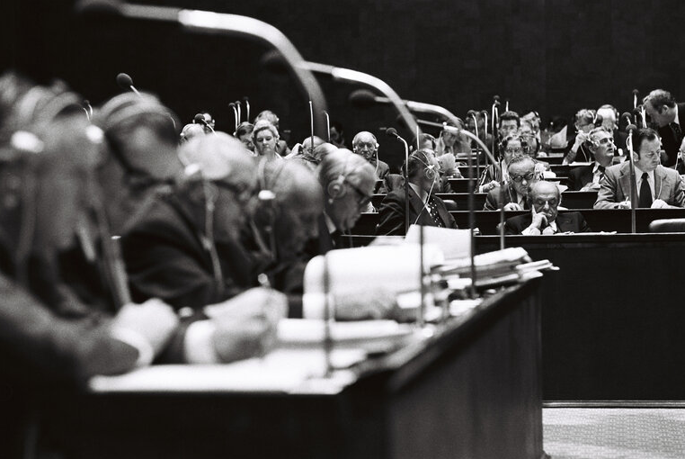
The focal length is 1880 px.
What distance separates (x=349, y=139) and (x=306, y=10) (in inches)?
73.1

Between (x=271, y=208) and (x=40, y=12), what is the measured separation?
102 inches

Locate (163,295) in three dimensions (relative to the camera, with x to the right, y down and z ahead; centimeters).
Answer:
(-40, 15, 414)

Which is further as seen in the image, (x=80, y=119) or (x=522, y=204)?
(x=522, y=204)

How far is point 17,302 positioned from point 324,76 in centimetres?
231

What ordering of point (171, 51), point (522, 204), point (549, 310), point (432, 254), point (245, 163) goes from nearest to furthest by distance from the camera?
point (245, 163) → point (432, 254) → point (549, 310) → point (522, 204) → point (171, 51)

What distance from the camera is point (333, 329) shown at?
4.02m

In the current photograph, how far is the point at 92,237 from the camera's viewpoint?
3.61 meters

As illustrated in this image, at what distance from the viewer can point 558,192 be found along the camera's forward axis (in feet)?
41.8

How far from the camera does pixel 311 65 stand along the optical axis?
13.5ft

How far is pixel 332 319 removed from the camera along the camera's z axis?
15.5ft

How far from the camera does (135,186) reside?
152 inches

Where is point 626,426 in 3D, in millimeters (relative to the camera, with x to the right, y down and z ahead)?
(1541, 1067, 10196)

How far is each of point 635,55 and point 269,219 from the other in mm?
20768

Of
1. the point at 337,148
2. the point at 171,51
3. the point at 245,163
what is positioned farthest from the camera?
the point at 171,51

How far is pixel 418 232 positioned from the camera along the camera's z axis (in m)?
7.26

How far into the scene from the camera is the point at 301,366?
132 inches

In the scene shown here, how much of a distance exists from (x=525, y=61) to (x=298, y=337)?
22199 millimetres

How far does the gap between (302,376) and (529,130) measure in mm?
16453

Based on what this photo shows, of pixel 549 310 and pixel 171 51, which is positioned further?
pixel 171 51

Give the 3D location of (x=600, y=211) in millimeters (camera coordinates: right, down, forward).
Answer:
(1794, -128, 13069)

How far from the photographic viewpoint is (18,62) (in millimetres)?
6105

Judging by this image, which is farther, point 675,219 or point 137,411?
point 675,219
